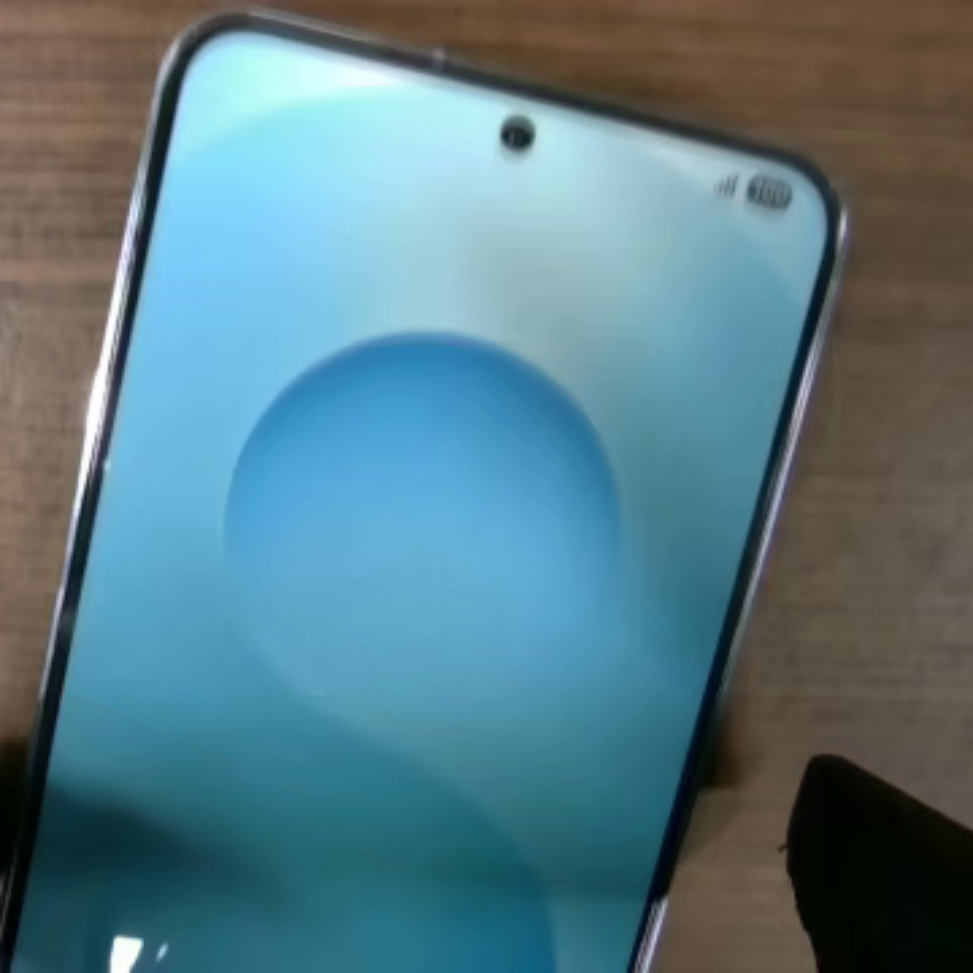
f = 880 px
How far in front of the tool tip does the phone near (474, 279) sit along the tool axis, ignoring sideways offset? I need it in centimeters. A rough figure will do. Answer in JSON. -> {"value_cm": 2}
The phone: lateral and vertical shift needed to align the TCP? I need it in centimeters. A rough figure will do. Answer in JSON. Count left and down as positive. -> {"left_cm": -1, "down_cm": -5}
